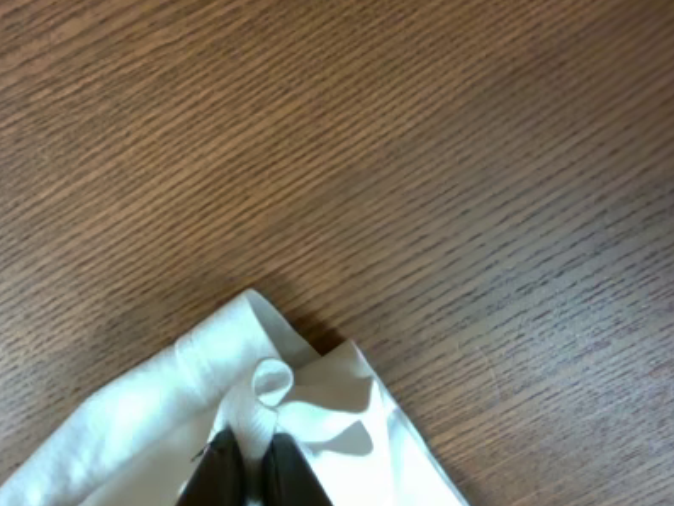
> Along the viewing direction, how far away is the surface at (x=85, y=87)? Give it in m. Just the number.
0.140
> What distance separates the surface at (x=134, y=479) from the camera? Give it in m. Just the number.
0.155
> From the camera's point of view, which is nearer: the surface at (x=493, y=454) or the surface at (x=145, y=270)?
surface at (x=145, y=270)
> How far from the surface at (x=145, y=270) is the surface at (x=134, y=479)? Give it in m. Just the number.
0.062
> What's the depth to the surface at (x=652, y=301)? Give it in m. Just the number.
0.184
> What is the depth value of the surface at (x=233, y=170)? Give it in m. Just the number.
0.152
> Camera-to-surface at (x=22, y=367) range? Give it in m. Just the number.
0.149
